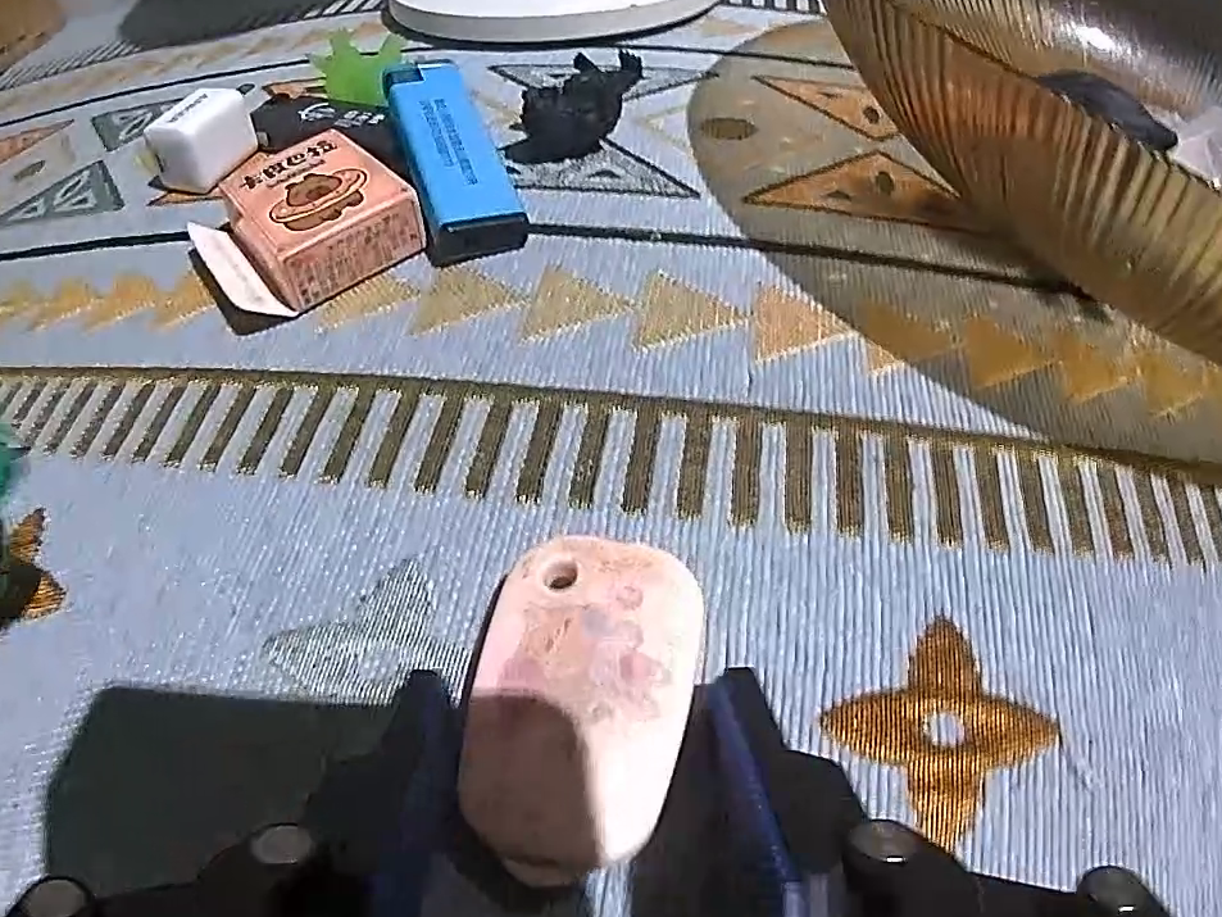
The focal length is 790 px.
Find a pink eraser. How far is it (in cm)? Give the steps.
Position in the image: (589, 654)
Opposite edges: (472, 689), (682, 735)
Span in the image = sqrt((682 - 472)^2 + (735 - 689)^2) = 215 px
True span: about 3.3 cm
Depth = focal length * true span / span in the image = 790 * 3.3 / 215 = 12.1 cm
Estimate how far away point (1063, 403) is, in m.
0.161
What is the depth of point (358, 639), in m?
0.138
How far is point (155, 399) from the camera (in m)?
0.178
